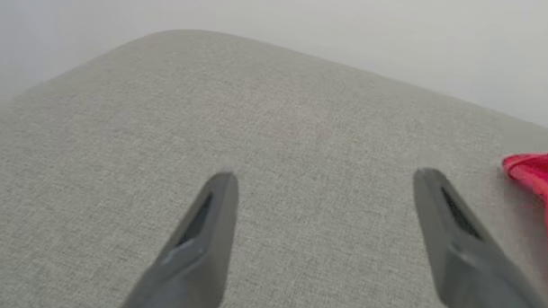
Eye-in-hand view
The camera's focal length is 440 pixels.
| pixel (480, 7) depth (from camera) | 547mm |
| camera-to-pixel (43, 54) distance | 871mm |
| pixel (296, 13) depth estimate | 634mm |
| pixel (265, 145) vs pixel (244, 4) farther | Pixel (244, 4) |
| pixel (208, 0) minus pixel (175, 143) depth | 333mm |
